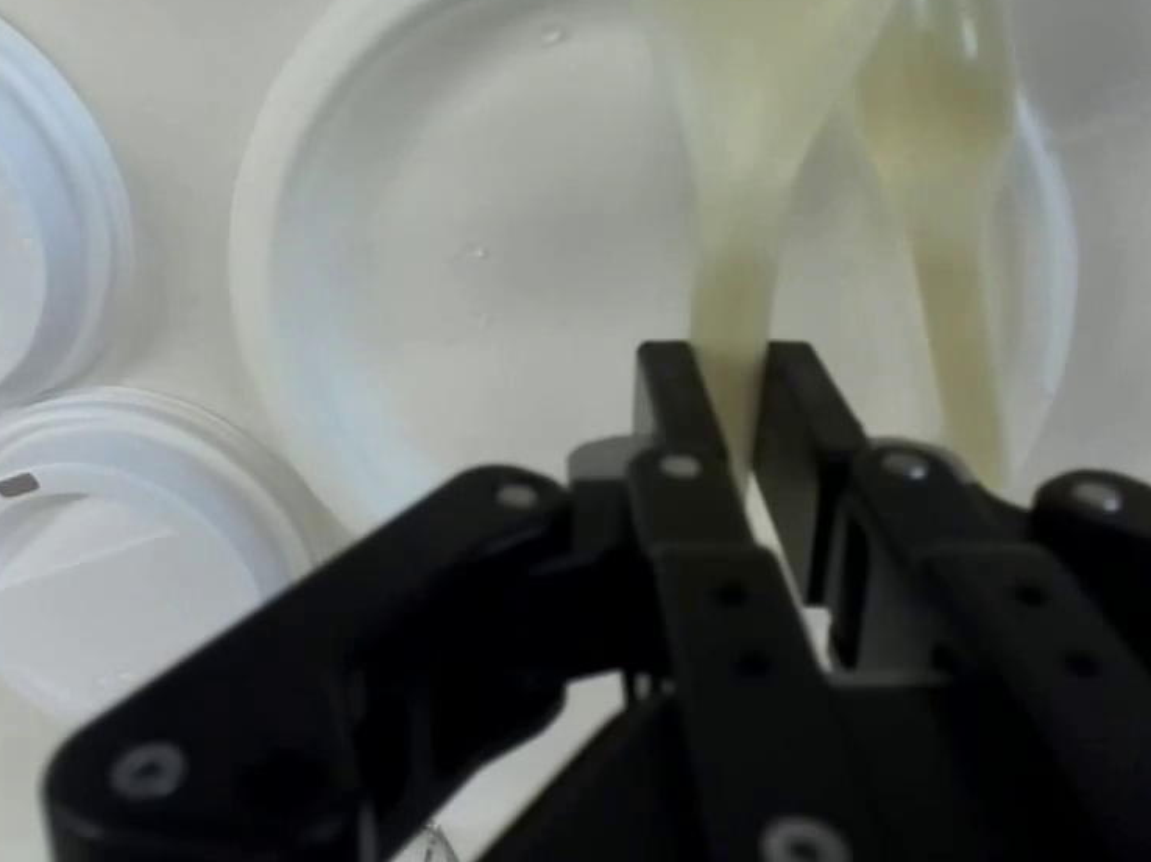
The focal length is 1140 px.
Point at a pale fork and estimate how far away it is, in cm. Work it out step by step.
Location: (947, 192)
Edge pixels: (871, 165), (1009, 165)
Span in the image = 1009 - 871 = 138 px
Real span: about 2.1 cm
Depth = focal length * real span / span in the image = 1140 * 2.1 / 138 = 17.3 cm
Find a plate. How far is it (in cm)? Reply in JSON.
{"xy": [473, 237], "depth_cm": 21.6}
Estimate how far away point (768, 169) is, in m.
0.158
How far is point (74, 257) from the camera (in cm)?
22.0
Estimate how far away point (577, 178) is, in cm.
20.9
